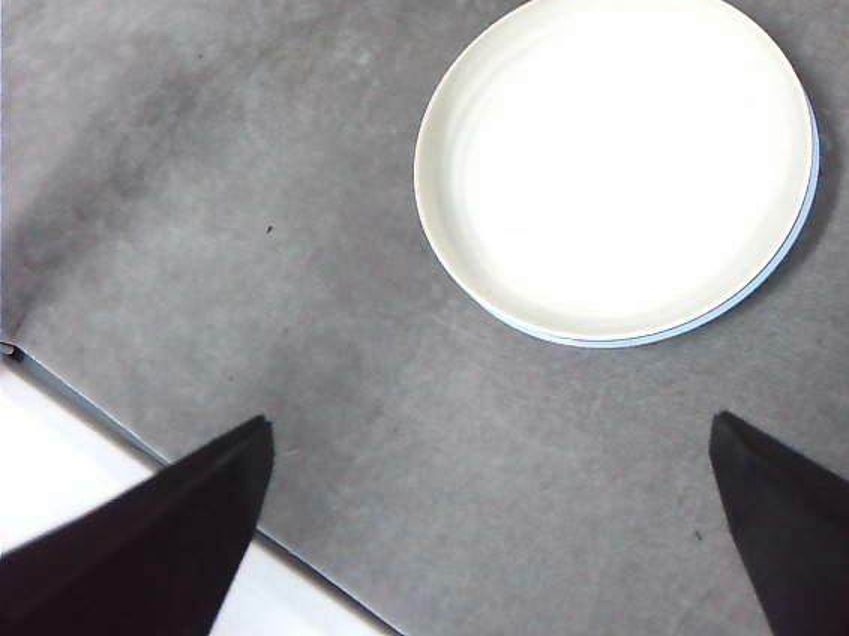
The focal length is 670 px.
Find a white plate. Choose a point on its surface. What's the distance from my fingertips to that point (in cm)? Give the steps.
Where the fingertips would meet: at (497, 436), depth: about 12.3 cm
White plate: at (615, 158), depth: about 37.7 cm
Ahead = object depth - fingertip depth = 37.7 - 12.3 = 25.4 cm
Right of the fingertips: about 6.8 cm
Down from the fingertips: about -9.4 cm
Total distance = sqrt(ahead^2 + right^2 + down^2) = sqrt(25.4^2 + 6.8^2 + (-9.4)^2) = 27.9 cm
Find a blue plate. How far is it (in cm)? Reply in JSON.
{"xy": [806, 209], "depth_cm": 31.7}
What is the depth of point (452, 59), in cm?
44.2
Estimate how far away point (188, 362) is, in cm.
42.9
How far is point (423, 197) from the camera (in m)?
0.389
